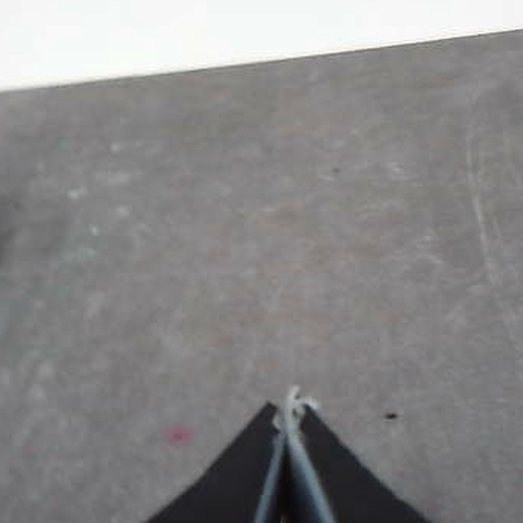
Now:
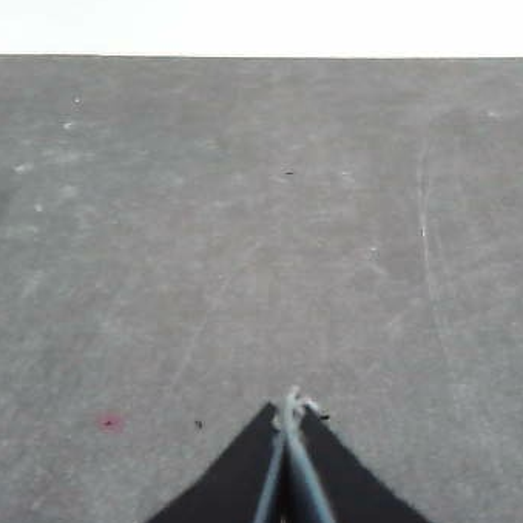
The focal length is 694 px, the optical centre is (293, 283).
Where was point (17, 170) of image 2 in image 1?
[72, 196]
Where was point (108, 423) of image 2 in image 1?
[178, 437]
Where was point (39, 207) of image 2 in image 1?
[95, 230]
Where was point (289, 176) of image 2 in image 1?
[336, 173]
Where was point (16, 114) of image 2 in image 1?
[65, 142]
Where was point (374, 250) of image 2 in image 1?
[428, 240]
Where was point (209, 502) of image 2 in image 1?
on the gripper
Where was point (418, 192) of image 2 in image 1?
[469, 175]
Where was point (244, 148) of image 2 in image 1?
[288, 150]
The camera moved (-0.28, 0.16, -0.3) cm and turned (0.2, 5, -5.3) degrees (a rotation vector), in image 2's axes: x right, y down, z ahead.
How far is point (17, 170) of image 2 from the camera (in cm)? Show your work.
Match in image 1: (72, 196)
Lens distortion: small
Corrected for the turn = (72, 196) rotated by (-0.2, -5, 5.3) degrees = (13, 172)
Shift in x = 13 - 17 = -4 px, too small to triangulate
Depth: about 48.7 cm
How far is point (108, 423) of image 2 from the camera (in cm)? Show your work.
Match in image 1: (178, 437)
Lens distortion: small
Corrected for the turn = (178, 437) rotated by (-0.2, -5, 5.3) degrees = (100, 428)
Shift in x = 100 - 108 = -8 px, too small to triangulate
Depth: about 29.0 cm
